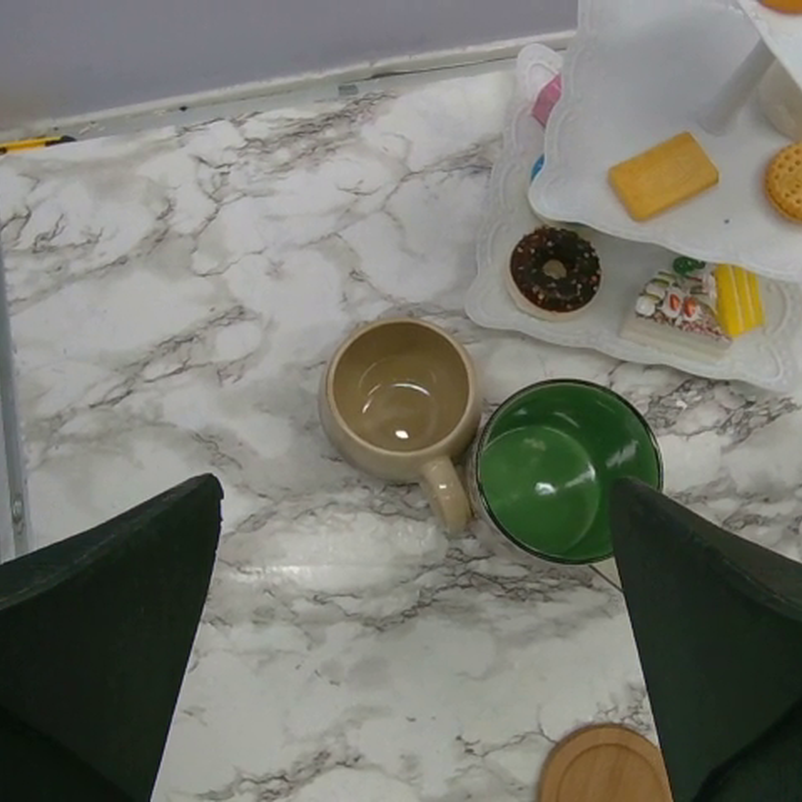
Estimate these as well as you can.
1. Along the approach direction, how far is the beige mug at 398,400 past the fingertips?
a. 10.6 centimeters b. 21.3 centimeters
b. 21.3 centimeters
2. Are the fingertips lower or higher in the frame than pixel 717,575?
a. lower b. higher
b. higher
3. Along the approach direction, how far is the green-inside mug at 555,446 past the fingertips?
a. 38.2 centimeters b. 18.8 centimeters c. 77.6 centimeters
b. 18.8 centimeters
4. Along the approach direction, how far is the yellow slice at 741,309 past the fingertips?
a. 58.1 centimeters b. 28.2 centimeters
b. 28.2 centimeters
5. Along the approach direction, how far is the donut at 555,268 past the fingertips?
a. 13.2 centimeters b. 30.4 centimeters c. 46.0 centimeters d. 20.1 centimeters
b. 30.4 centimeters
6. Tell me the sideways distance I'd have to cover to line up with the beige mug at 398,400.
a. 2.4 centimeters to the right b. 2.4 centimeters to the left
b. 2.4 centimeters to the left
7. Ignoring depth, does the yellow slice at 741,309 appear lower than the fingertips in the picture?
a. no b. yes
a. no
